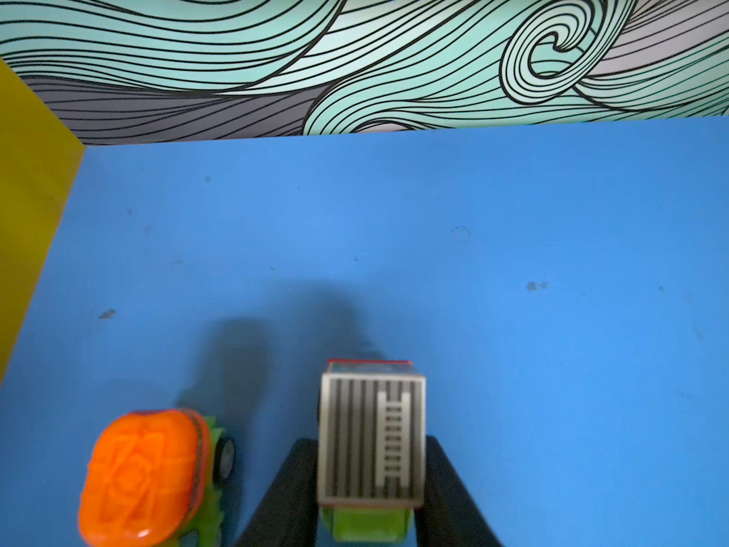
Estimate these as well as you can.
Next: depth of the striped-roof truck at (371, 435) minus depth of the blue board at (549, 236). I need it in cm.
-7.2 centimeters.
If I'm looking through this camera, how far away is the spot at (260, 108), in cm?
33.5 centimeters.
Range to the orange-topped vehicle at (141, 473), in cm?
7.5 centimeters.
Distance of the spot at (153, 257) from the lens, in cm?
13.9 centimeters.
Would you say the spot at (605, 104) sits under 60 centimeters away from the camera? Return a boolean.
True
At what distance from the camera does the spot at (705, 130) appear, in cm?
17.7 centimeters.
